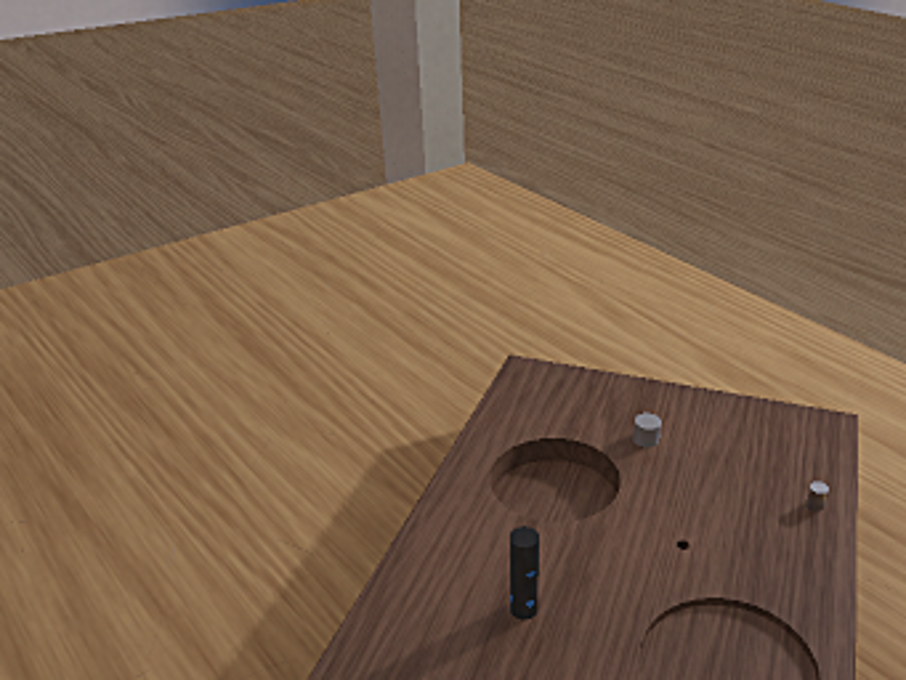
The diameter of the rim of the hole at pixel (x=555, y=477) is 1.8 in.
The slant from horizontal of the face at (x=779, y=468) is 0 degrees.
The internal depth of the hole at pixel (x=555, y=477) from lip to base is 0.4 in.
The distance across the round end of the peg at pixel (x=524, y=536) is 0.3 in.
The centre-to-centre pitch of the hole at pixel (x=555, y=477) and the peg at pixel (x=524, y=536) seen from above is 2.5 in.
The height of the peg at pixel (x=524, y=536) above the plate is 1.2 in.
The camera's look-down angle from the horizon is 31 degrees.
